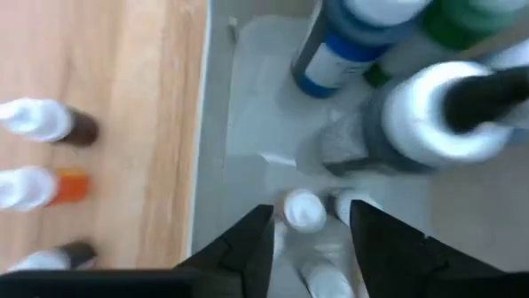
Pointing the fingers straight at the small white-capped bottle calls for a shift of 0cm to the left and 1cm down.
